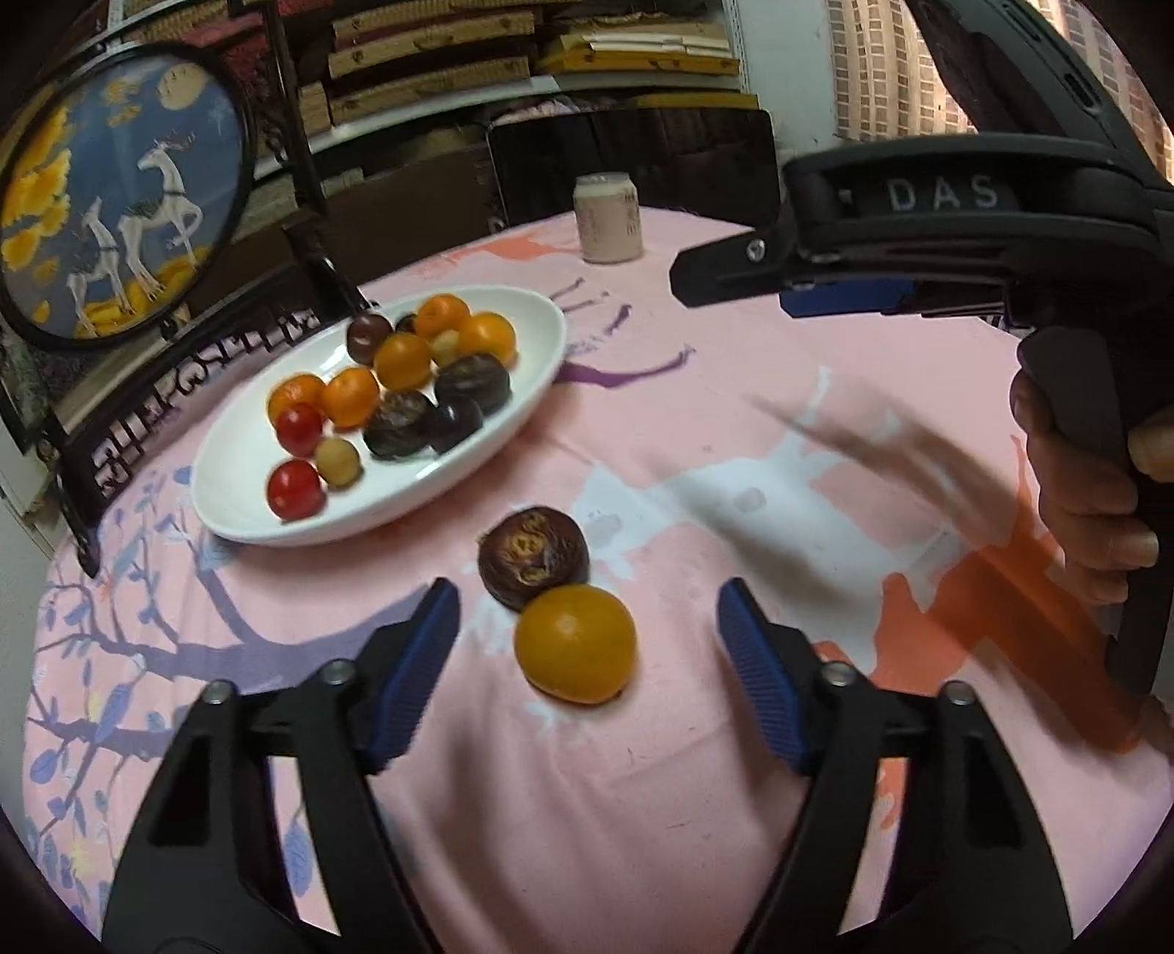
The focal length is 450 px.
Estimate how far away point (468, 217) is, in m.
1.01
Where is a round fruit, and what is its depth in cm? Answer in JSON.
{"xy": [574, 644], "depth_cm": 11.6}
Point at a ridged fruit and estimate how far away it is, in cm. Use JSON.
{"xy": [534, 558], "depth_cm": 15.1}
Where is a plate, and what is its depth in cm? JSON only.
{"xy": [243, 507], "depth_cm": 20.0}
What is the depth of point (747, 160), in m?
1.31
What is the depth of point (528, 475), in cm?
20.7
